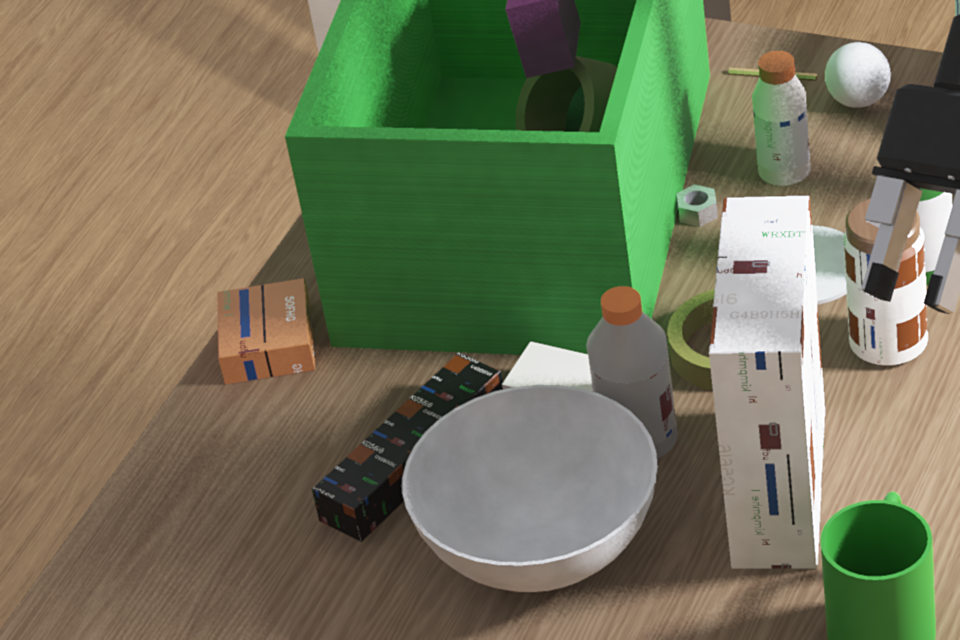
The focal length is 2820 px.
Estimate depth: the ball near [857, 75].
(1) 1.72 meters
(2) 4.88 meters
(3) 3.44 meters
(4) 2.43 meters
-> 4
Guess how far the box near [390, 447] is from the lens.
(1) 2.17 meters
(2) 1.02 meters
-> 1
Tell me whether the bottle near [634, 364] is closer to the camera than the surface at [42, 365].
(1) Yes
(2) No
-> 1
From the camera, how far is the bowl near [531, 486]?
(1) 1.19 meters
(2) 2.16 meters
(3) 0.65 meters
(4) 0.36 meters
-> 2
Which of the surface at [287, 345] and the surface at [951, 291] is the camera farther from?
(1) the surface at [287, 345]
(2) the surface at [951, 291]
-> 1
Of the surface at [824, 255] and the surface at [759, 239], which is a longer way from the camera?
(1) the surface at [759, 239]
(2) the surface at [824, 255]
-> 2
